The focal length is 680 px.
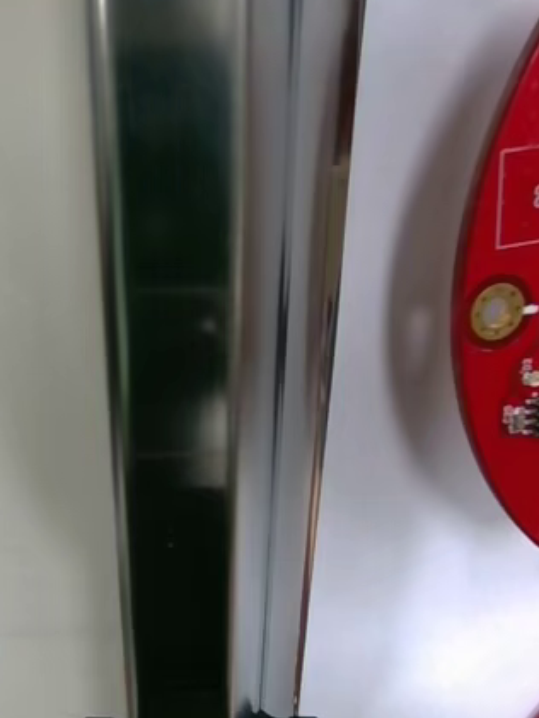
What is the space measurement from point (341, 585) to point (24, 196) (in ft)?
0.282

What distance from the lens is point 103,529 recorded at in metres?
0.118

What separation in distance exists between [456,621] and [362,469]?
0.119 ft

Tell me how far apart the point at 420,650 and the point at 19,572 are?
78 mm

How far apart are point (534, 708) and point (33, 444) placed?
0.363ft

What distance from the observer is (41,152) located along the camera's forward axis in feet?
0.319

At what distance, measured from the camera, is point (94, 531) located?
0.386 feet

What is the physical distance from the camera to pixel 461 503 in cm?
11.8

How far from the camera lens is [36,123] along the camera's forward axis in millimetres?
96

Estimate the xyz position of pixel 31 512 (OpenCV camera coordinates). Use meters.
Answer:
(-0.043, 0.028, 0.117)

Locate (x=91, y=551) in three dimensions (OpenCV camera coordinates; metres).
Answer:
(-0.033, 0.035, 0.119)

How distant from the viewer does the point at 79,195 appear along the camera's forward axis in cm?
10.0

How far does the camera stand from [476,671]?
129 mm

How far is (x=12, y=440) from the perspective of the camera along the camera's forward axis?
4.41 inches

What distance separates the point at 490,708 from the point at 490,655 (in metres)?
0.013

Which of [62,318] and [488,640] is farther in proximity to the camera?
[488,640]

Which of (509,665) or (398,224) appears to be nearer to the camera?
(398,224)

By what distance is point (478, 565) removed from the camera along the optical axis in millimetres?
121

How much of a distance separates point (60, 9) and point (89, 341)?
47 mm

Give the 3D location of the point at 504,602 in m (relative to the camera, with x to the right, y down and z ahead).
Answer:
(0.043, 0.045, 0.125)
